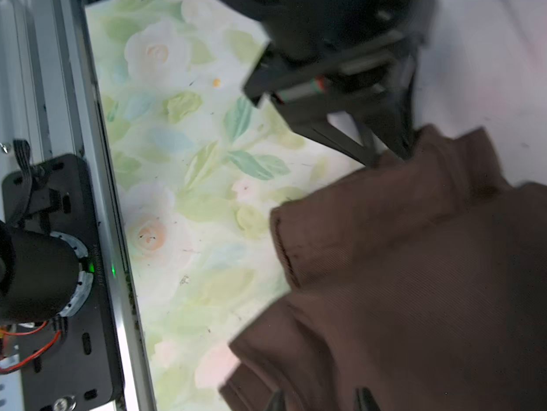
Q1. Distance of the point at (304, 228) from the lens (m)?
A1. about 0.226 m

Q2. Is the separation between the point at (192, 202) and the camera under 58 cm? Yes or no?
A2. yes

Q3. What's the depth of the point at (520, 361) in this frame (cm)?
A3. about 16.2 cm

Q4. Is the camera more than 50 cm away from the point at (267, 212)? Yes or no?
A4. no

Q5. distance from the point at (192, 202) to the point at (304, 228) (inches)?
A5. about 4.1 in

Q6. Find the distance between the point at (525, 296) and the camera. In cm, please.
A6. about 17.0 cm

